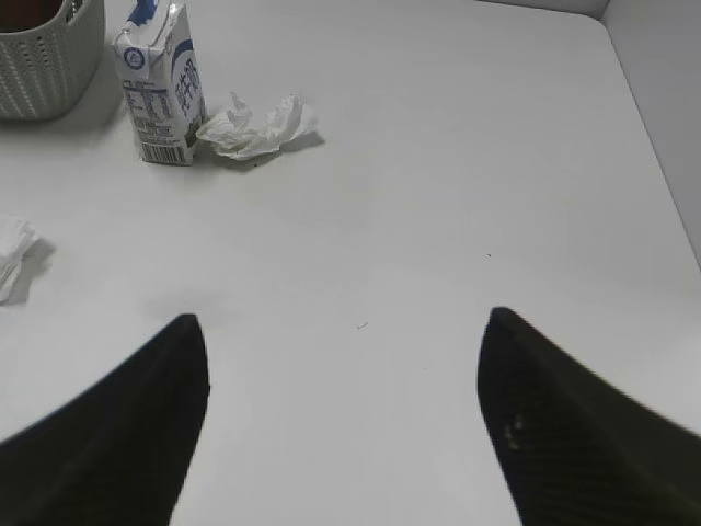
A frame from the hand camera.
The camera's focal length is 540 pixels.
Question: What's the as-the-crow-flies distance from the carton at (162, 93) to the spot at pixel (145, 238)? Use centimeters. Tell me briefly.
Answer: Close to 10 centimeters.

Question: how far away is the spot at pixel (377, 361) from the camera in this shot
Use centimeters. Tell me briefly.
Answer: 35 centimeters or so.

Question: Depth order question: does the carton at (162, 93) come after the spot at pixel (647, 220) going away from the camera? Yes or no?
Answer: No

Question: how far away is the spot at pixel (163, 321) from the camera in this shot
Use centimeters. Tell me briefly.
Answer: That's 35 centimeters.

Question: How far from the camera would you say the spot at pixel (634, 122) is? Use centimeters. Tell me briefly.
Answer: 53 centimeters or so.

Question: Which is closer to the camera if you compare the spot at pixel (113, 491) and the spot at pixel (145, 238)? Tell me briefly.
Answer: It's the spot at pixel (113, 491).

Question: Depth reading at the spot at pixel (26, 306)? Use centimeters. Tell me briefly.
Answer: It's 35 centimeters away.

